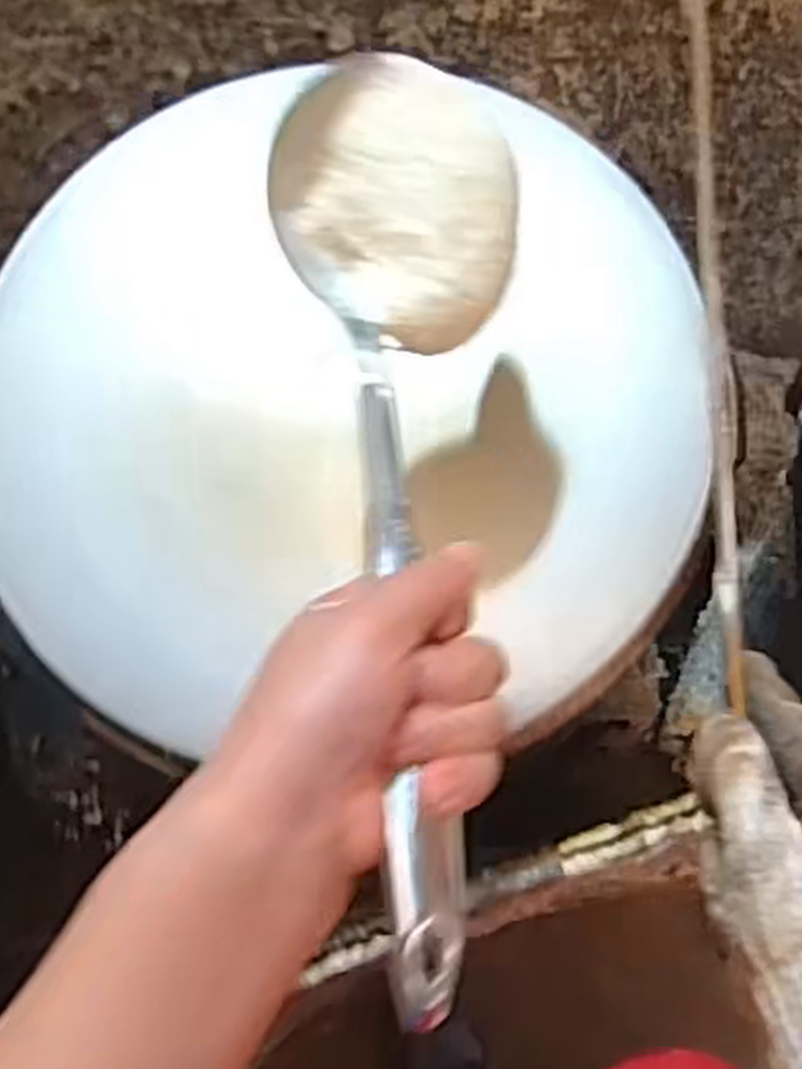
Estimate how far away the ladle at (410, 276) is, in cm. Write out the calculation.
Opposite edges: (404, 59), (404, 1031)
Actual span ≈ 33.4 cm
Span in pixels = 1031 - 59 = 972 px
Focal length ≈ 1090 px
Distance = focal length × actual span / span in pixels = 1090 × 33.4 / 972 = 37.5 cm
